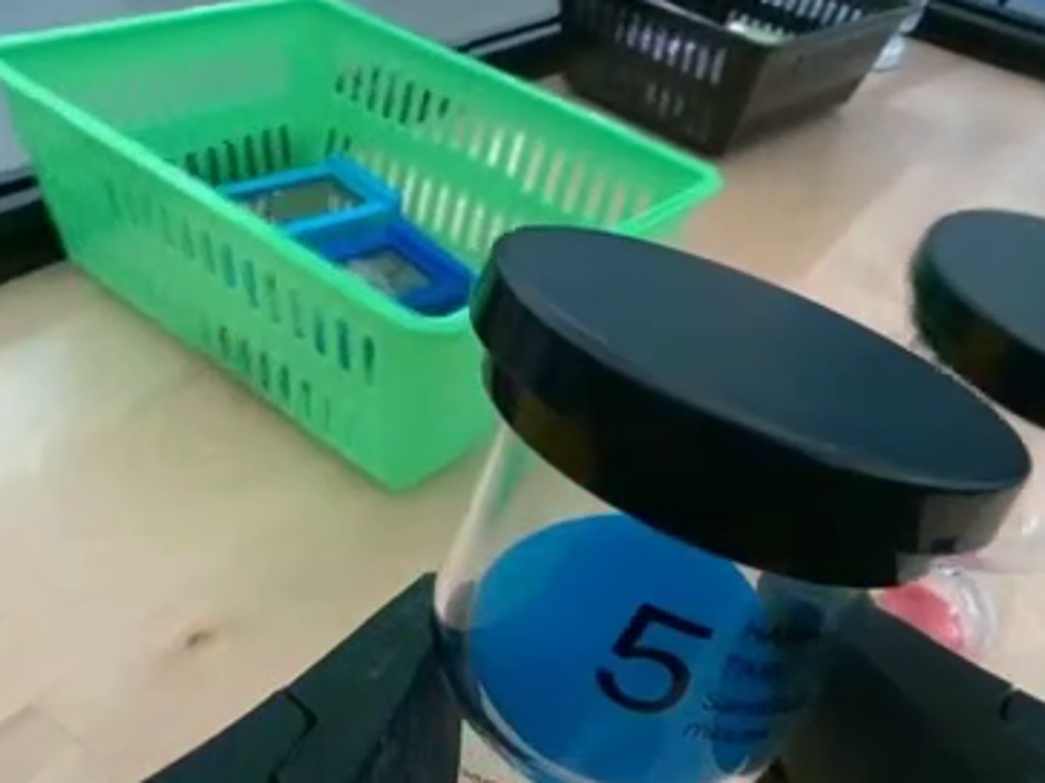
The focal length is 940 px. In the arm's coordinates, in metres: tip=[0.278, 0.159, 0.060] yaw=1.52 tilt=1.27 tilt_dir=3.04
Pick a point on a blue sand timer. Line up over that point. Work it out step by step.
Blue sand timer: at (747, 433)
Going straight down, the gripper lands at: (608, 604)
Offset right in the picture ≈ -0.003 m
Offset up in the picture ≈ -0.027 m (measured parallel to the ground, though from here the point appears above the landing spot)
Picture right, in the arm's axes = (cos(yaw), sin(yaw)) = (cos(1.52), sin(1.52)) = (0.051, 0.999)
Picture up, in the arm's axes = (-sin(yaw), cos(yaw)) = (-0.999, 0.051)
Move = offset right * picture right + offset up * picture up = -0.003 * (0.051, 0.999) + (-0.027) * (-0.999, 0.051) = (0.027, -0.004) m
New position = tip + move = (0.278, 0.159) + (0.027, -0.004) = (0.305, 0.155) m
Length of the move = sqrt(0.027^2 + (-0.004)^2) = 0.027 m
Lined up before the move (within 0.02 m)? 0.027 >= 0.02, so no
